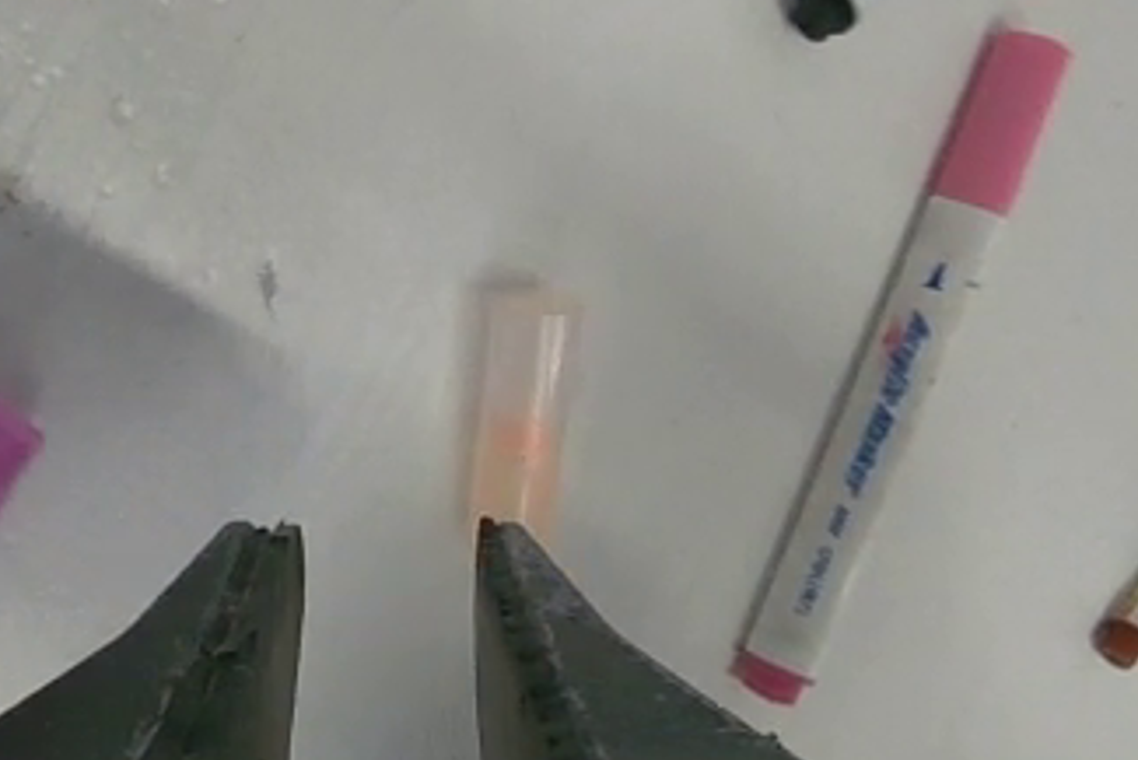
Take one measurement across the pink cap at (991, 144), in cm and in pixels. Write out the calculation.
Physical size ≈ 3.0 cm
Opposite edges: (967, 204), (1035, 35)
Size in the image = √((1035 − 967)² + (204 − 35)²) = 182 px
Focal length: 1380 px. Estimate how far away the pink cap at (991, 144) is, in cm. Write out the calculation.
Distance from the camera = focal length × physical size / size in the image = 1380 × 3.0 / 182 = 22.7 cm
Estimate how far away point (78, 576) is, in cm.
16.7
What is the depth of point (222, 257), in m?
0.17
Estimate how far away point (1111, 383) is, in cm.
28.8
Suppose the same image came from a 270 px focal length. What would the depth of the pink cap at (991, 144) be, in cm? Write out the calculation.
Distance from the camera = focal length × physical size / size in the image = 270 × 3.0 / 182 = 4.5 cm
